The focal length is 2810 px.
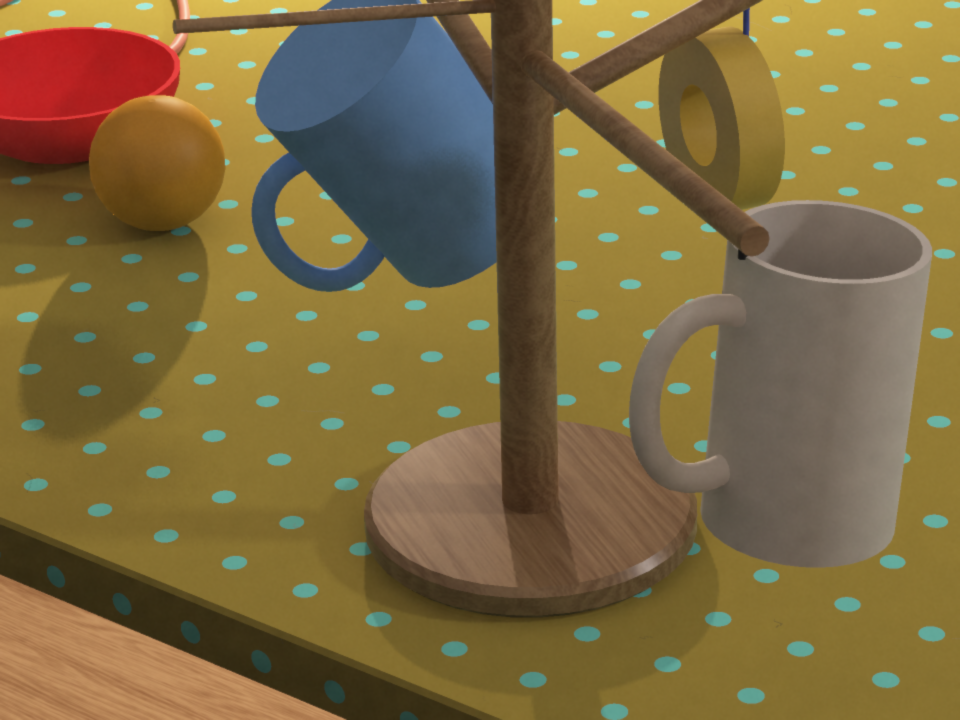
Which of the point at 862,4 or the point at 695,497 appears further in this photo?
the point at 862,4

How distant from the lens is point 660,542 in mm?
1102

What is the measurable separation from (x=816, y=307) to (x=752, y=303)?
2.3cm

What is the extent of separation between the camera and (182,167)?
4.434ft

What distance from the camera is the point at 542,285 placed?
1.075 meters

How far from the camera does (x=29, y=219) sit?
55.33 inches

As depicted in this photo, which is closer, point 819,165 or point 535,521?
point 535,521

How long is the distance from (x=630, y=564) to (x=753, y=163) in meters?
0.163

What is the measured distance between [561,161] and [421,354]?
217 millimetres

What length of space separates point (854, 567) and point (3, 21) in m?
0.738

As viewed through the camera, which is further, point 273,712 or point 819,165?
point 273,712

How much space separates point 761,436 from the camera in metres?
0.909

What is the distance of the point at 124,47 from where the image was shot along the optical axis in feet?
4.977

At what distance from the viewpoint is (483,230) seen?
116.1 cm

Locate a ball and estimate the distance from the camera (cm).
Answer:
(157, 163), 134.8 cm

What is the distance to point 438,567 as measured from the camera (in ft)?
3.576

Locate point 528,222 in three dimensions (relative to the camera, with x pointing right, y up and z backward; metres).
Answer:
(0.018, 0.052, -1.061)

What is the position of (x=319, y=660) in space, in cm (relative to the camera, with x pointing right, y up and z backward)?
(-6.1, -11.5, -107.0)
